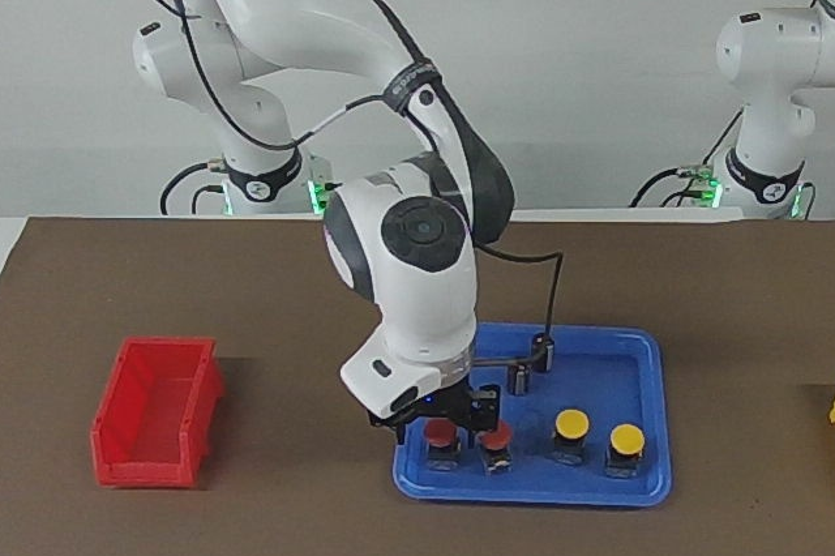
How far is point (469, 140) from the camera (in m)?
0.75
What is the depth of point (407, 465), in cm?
96.8
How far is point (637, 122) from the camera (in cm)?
185.8
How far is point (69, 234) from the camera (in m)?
1.21
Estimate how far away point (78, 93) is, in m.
1.74
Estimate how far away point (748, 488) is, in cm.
98.3
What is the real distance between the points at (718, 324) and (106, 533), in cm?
83.1
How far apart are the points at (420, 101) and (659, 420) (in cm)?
49.0
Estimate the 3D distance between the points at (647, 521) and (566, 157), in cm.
120.9
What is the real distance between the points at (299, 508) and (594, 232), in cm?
60.6
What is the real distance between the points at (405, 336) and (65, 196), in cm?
164.3
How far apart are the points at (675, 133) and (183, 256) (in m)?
1.19
